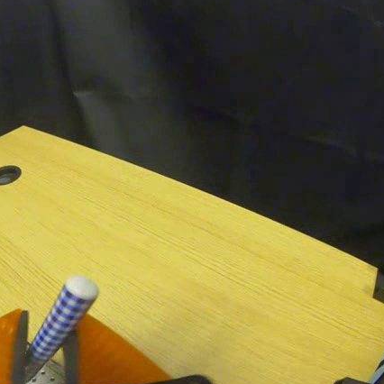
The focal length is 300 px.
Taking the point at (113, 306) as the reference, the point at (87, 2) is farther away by fourteen inches.
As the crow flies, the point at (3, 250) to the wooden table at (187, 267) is eight inches.
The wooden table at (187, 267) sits eleven inches from the camera.
